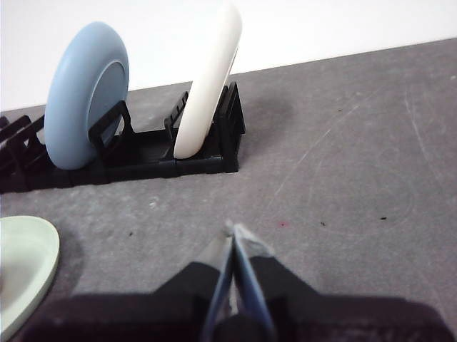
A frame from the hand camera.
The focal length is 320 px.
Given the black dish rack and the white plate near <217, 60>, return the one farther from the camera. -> the black dish rack
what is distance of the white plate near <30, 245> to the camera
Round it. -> 34 cm
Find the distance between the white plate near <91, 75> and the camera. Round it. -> 36 cm
